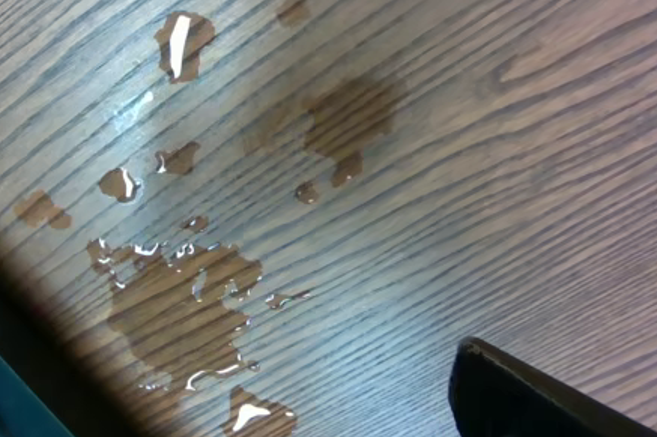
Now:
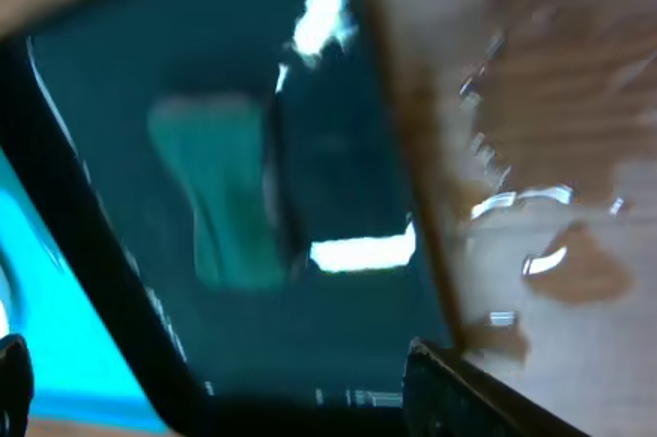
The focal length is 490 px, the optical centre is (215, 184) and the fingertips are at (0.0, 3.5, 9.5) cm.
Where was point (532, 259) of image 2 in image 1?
[226, 425]
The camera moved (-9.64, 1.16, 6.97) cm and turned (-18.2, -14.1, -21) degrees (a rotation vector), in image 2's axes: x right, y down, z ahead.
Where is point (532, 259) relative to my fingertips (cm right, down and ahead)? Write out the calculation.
Match in image 1: (226, 425)
Lens distortion: small
Without the rotation = (226, 425) rotated by (18.2, 14.1, 21) degrees = (286, 268)
Parallax in x = 286 - 532 = -246 px
Pixels from centre = 286 - 215 = 71 px
Depth = (focal length * move right - pixels from centre * move ahead) / parallax = (490 * (-9.64) - 71 * 6.97) / (-246) = (-4723.6 - 494.87) / (-246) = -5218.47 / (-246) = 21.2 cm
Right of the camera: about 13.9 cm
Down from the camera: about 3.3 cm
Offset = (right, down, depth) - fingertips = (13.9, 3.3, 21.2) - (0.0, 3.5, 9.5) = (13.9, -0.2, 11.7) cm
Between the fingers? no
